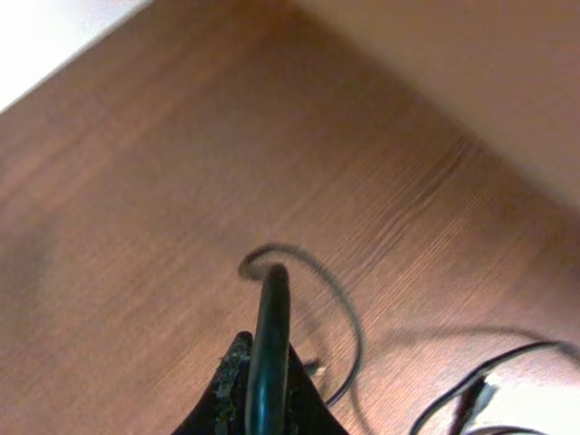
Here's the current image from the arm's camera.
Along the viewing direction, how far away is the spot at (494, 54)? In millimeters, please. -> 352 mm
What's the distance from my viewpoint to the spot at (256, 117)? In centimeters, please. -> 42.8 cm
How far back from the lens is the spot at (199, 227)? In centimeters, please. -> 38.9 cm
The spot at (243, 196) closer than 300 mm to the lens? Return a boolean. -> false
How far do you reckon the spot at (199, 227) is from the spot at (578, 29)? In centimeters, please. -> 34.5 cm
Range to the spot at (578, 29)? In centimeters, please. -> 29.3 cm
